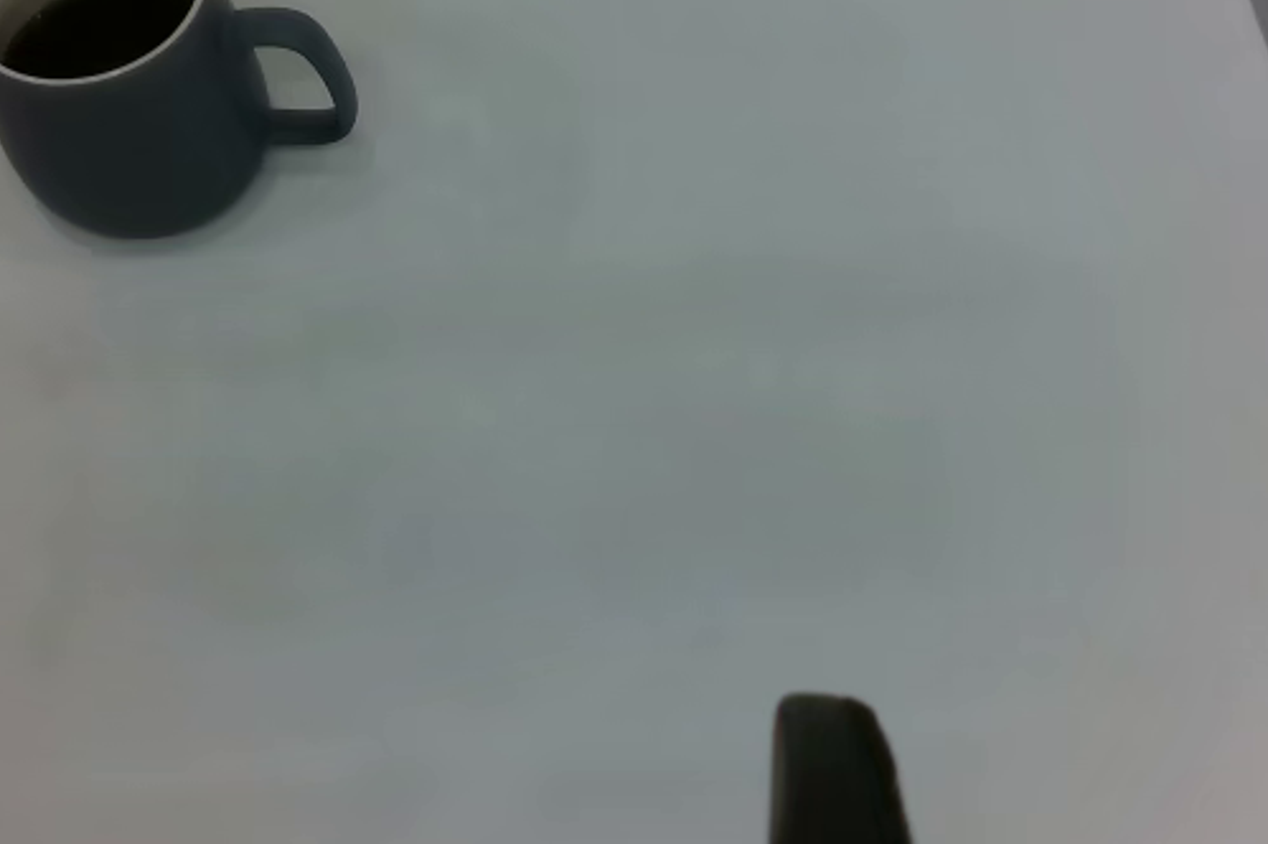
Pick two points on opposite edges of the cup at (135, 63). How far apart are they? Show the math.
Physical size ≈ 9.4 cm
Edge pixels: (3, 147), (231, 3)
Size in the image = sqrt((231 - 3)^2 + (147 - 3)^2) = 270 px
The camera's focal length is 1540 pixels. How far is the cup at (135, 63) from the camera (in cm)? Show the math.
Depth = focal length * physical size / size in the image = 1540 * 9.4 / 270 = 53.6 cm
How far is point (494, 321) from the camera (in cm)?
55.6
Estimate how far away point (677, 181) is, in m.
0.585
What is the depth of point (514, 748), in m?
0.481
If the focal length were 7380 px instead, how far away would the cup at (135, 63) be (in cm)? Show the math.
Depth = focal length * physical size / size in the image = 7380 * 9.4 / 270 = 256.9 cm
